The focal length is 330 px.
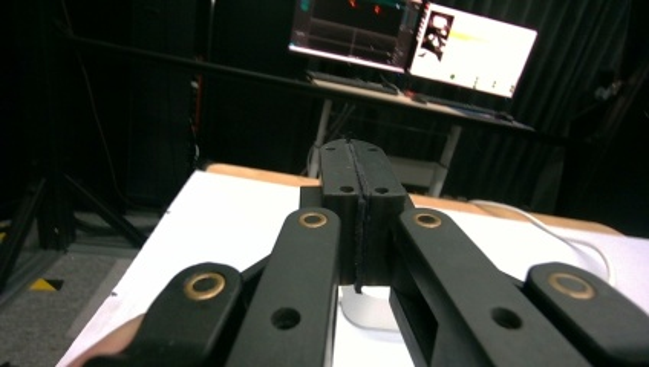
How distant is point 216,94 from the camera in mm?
1991

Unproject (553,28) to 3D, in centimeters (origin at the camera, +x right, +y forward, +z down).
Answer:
(160.3, 228.6, -107.7)

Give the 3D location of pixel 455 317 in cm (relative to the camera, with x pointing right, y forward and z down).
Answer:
(2.1, 5.2, 2.1)

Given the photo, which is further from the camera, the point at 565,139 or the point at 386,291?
the point at 565,139

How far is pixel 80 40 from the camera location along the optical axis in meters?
1.023

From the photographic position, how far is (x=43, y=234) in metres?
1.254

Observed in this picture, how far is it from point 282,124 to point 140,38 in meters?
0.914

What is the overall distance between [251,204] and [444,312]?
363 millimetres

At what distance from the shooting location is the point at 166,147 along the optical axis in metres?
1.433

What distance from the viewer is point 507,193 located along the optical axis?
2.658 m

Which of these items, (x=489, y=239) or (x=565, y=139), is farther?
(x=565, y=139)

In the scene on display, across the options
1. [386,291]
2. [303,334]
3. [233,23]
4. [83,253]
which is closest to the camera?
[303,334]

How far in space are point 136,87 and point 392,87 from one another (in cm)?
120.6

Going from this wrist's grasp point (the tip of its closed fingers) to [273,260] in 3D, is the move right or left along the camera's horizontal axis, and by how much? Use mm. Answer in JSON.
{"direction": "left", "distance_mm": 20}

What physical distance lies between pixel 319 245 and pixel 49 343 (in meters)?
1.272

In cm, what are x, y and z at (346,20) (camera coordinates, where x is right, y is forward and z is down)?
(11.6, 161.3, -79.3)

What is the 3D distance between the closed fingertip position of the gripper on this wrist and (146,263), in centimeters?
22.5

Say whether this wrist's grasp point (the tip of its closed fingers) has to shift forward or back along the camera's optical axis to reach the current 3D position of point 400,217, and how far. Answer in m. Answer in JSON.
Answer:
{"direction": "back", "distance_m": 0.034}

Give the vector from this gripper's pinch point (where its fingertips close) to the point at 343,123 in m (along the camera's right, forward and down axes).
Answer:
(0.133, 2.206, -0.424)

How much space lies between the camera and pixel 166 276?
25.7cm

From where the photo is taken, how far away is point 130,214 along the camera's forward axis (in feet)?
4.988

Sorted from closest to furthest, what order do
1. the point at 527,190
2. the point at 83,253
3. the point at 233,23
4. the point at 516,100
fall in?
the point at 83,253 → the point at 233,23 → the point at 516,100 → the point at 527,190

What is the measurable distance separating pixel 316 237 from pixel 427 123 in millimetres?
2461

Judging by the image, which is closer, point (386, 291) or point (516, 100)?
point (386, 291)

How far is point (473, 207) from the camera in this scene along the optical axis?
1.953 ft

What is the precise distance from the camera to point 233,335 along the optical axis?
2.22 inches

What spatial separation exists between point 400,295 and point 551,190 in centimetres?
179.4
